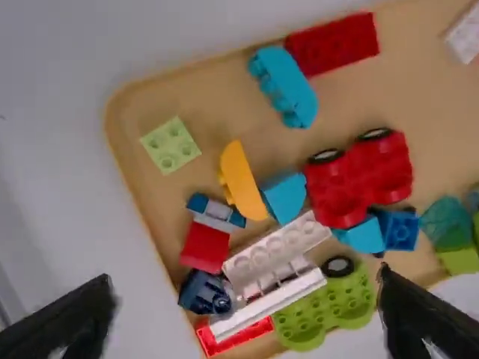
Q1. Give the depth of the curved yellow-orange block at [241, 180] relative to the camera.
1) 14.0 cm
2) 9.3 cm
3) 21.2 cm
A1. 3) 21.2 cm

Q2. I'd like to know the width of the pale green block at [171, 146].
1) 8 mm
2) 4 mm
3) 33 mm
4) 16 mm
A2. 3) 33 mm

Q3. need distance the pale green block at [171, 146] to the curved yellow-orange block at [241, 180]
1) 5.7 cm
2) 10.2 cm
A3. 1) 5.7 cm

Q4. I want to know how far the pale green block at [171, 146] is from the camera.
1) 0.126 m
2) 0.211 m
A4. 2) 0.211 m

